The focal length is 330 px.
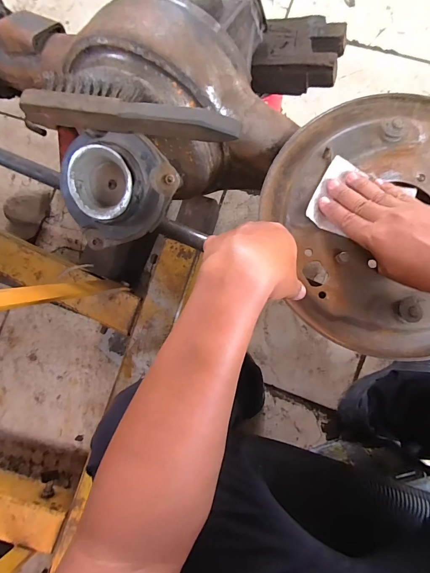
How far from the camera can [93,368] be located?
2.438ft

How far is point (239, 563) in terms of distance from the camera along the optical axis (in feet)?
0.988

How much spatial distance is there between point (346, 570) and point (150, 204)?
1.426ft

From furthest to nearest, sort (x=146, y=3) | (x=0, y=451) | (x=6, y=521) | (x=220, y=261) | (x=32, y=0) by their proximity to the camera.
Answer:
(x=32, y=0)
(x=0, y=451)
(x=6, y=521)
(x=146, y=3)
(x=220, y=261)

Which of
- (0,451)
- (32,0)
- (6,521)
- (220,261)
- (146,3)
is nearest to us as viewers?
(220,261)

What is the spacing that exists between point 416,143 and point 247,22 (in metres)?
0.313

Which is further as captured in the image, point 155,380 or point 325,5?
point 325,5

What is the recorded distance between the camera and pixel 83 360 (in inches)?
29.29

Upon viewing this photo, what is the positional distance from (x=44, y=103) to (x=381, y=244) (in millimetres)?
367

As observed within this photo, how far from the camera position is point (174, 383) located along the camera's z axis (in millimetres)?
226

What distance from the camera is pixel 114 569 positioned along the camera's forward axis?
7.58 inches

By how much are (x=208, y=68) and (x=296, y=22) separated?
1.036ft

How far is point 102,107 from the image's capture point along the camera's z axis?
0.333m

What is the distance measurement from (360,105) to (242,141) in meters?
0.147

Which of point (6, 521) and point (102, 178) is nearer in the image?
point (102, 178)

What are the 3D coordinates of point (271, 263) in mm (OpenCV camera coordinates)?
(41, -17, 245)

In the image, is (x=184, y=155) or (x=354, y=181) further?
(x=184, y=155)

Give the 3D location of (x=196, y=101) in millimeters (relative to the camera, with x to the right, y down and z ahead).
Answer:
(-21, -209, 376)

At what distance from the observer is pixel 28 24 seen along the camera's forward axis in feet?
1.408

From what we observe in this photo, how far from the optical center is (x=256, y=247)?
245 millimetres

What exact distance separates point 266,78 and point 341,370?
57.9 cm

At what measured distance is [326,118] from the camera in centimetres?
40.5

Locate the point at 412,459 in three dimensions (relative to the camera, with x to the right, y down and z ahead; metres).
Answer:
(0.299, 0.261, 0.503)
